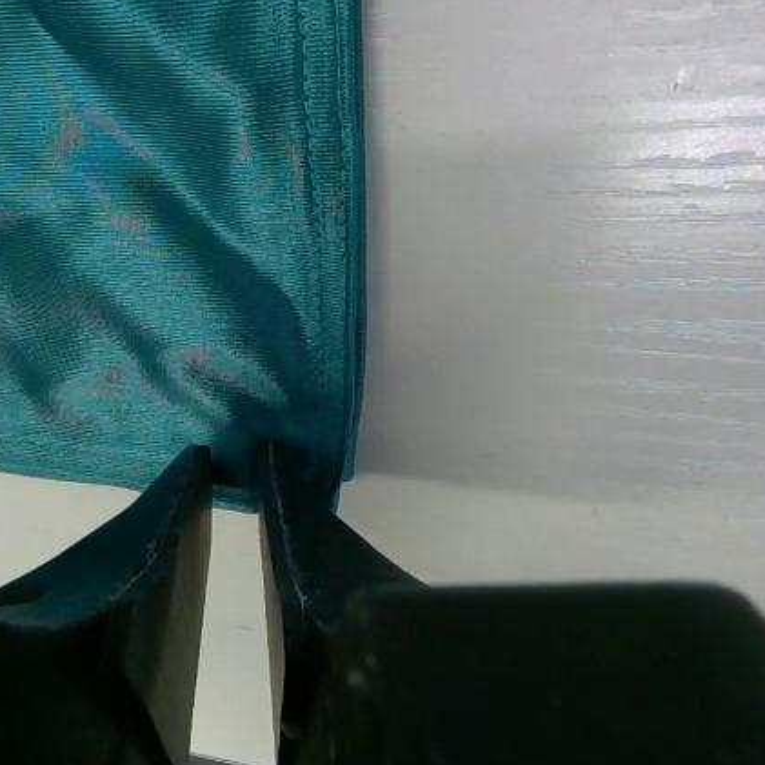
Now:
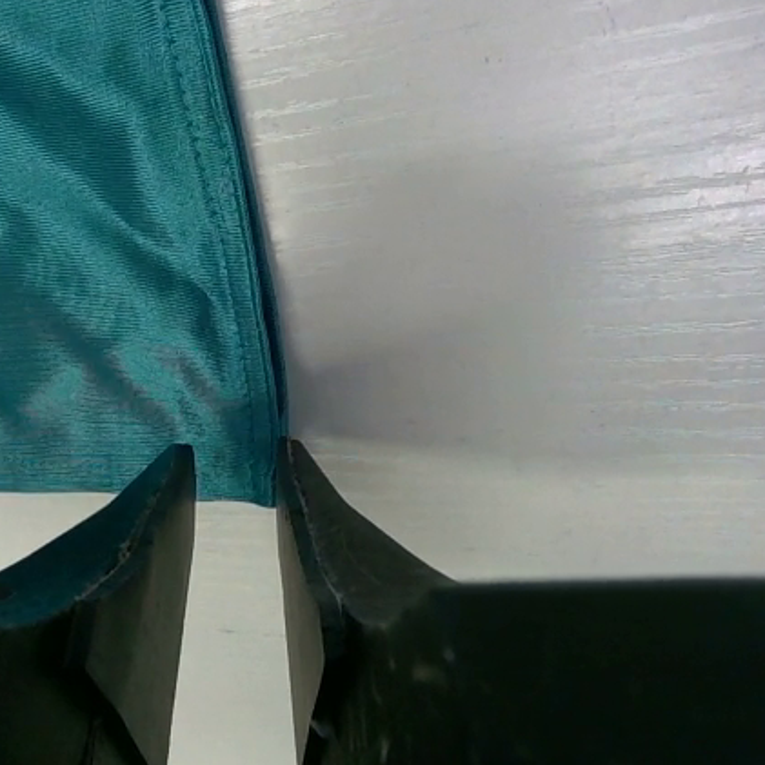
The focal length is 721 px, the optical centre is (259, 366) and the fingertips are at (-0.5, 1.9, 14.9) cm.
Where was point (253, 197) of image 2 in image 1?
[364, 207]
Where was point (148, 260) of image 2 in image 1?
[226, 258]
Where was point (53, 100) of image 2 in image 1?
[141, 67]
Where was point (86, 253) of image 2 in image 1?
[151, 240]
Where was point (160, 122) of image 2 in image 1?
[271, 111]
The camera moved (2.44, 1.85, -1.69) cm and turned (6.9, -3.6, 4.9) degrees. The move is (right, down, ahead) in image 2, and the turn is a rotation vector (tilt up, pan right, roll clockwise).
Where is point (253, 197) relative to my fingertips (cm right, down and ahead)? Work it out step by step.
Match in image 1: (364, 207)
Lens distortion: small
Corrected for the turn = (364, 207) rotated by (-6.9, 3.6, -4.9) degrees = (398, 285)
Parallax in x = 398 − 253 = 145 px
Pixels from centre = 398 − 259 = 139 px
Depth = (focal length × move right − pixels from centre × move ahead) / parallax = (721 × 2.44 − 139 × (-1.69)) / 145 = (1759.24 − (-234.91)) / 145 = 1994.15 / 145 = 13.8 cm
Right of the camera = (x − centre x) × depth / focal length = (253 − 259) × 13.8 / 721 = -0.1 cm
Down from the camera = (y − centre y) × depth / focal length = (197 − 366) × 13.8 / 721 = -3.2 cm
Offset = (right, down, depth) − fingertips = (-0.1, -3.2, 13.8) − (-0.5, 1.9, 14.9) = (0.4, -5.1, -1.1) cm
Would the fingertips close on that exact spot? no
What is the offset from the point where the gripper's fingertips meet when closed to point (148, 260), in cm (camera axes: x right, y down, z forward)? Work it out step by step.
Match in image 1: (226, 258)
Lens distortion: small
Corrected for the turn = (226, 258) rotated by (-6.9, 3.6, -4.9) degrees = (266, 347)
Parallax in x = 266 − 148 = 118 px
Pixels from centre = 266 − 259 = 7 px
Depth = (focal length × move right − pixels from centre × move ahead) / parallax = (721 × 2.44 − 7 × (-1.69)) / 118 = (1759.24 − (-11.83)) / 118 = 1771.07 / 118 = 15.0 cm
Right of the camera = (x − centre x) × depth / focal length = (148 − 259) × 15.0 / 721 = -2.3 cm
Down from the camera = (y − centre y) × depth / focal length = (260 − 366) × 15.0 / 721 = -2.2 cm
Offset = (right, down, depth) − fingertips = (-2.3, -2.2, 15.0) − (-0.5, 1.9, 14.9) = (-1.8, -4.1, 0.1) cm
Would the fingertips close on that exact spot? no
